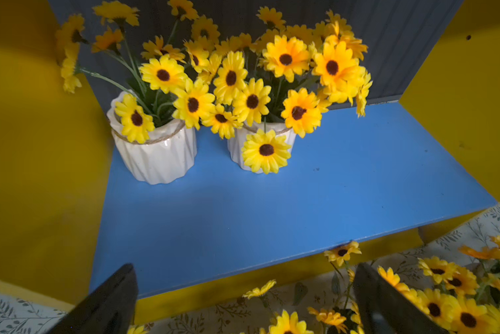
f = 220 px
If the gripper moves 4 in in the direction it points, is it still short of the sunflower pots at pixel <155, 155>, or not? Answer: Yes.
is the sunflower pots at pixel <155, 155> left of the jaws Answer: Yes.
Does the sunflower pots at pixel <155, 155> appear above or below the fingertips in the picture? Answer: Above.
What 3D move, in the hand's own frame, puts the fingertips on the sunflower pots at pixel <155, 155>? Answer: Left: 3.7 in, down: 1.1 in and forward: 5.8 in.
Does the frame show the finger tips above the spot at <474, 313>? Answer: Yes.
